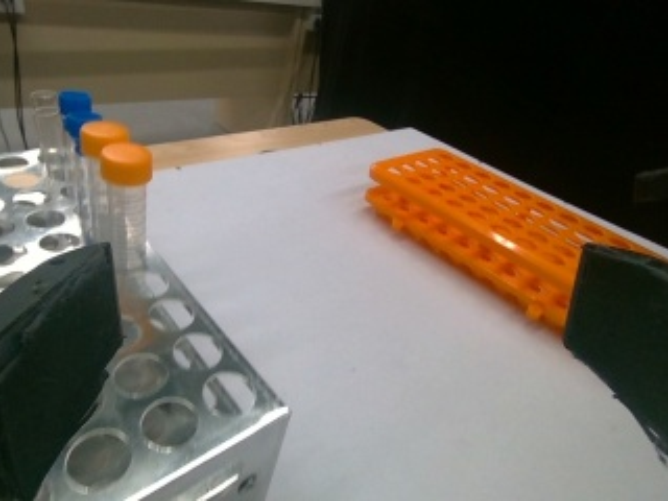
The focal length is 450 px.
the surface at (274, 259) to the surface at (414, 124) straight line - 122.8cm
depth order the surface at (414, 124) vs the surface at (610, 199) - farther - The surface at (414, 124)
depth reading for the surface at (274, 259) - 36.1cm
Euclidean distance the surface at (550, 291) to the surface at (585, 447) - 11.5cm
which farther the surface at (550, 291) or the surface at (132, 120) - The surface at (132, 120)
